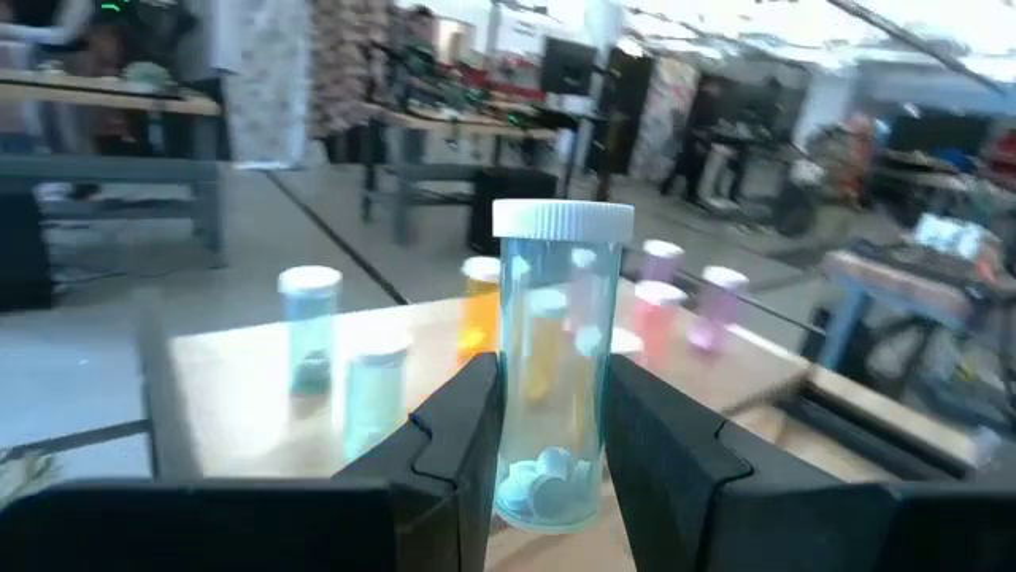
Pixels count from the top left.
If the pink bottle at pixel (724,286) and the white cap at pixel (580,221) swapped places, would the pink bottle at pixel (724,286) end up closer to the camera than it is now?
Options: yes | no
yes
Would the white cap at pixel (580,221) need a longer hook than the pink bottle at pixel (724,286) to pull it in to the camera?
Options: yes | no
no
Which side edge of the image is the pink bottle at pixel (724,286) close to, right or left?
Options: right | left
right
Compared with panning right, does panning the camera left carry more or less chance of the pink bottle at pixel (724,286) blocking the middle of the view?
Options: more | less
less
